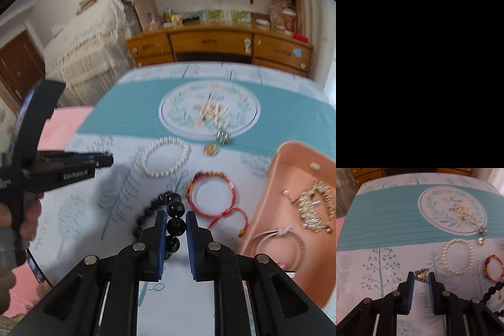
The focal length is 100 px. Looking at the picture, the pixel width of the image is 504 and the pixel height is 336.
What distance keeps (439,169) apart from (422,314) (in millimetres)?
994

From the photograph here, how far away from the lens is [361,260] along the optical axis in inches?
7.14

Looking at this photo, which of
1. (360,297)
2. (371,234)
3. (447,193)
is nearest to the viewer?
(360,297)

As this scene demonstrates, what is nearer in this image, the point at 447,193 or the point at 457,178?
the point at 447,193

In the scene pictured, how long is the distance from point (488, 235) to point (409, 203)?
0.228 m

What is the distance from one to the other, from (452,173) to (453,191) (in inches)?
27.12

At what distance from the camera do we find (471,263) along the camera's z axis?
17.8 centimetres

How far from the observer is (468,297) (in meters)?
0.153

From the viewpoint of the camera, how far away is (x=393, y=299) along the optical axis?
7.1 cm

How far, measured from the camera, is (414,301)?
0.154 meters

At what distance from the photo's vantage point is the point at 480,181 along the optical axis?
1.087 feet

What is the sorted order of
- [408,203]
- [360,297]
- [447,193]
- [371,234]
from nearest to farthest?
1. [360,297]
2. [371,234]
3. [408,203]
4. [447,193]

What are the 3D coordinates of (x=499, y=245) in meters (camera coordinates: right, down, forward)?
(0.206, -0.014, 0.193)

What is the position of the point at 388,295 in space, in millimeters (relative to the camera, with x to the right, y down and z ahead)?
(-27, 38, 76)

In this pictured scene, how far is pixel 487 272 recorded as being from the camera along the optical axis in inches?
6.52

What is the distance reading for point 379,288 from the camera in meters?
0.162

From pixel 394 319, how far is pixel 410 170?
3.222ft

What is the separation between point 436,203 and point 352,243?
242 mm

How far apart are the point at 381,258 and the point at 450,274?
5.28 inches

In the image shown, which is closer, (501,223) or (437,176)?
(501,223)

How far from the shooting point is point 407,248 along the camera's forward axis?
0.191 metres

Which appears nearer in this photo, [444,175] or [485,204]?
[485,204]

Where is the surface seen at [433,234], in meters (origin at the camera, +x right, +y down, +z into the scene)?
(0.029, -0.037, 0.203)
